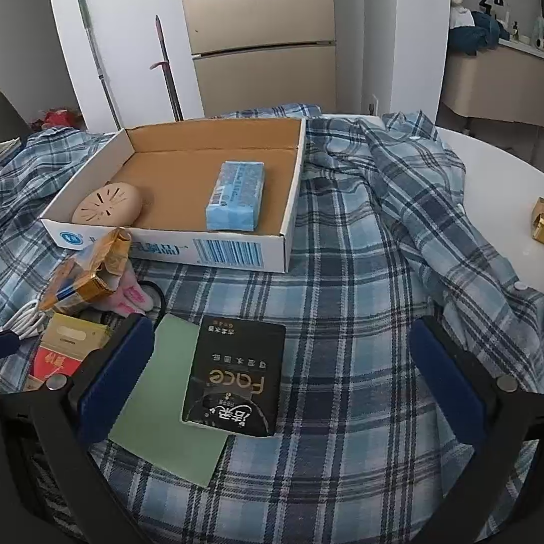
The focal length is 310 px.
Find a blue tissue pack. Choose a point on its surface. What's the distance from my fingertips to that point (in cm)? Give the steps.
Where the fingertips would meet: at (281, 313), depth: about 12.9 cm
Blue tissue pack: at (234, 207), depth: about 25.0 cm
Forward = object depth - fingertip depth = 25.0 - 12.9 = 12.1 cm
Right of the fingertips: about -3.8 cm
Down from the fingertips: about -5.4 cm
Straight-line distance = sqrt(forward^2 + right^2 + down^2) = sqrt(12.1^2 + (-3.8)^2 + (-5.4)^2) = 13.8 cm
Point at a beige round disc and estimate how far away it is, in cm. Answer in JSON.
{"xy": [117, 204], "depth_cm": 27.6}
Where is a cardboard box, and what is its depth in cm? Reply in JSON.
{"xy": [173, 161], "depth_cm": 35.5}
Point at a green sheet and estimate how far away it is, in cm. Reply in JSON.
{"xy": [150, 428], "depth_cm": 14.1}
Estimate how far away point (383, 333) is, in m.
0.184
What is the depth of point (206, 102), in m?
1.104
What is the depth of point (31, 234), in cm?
28.5
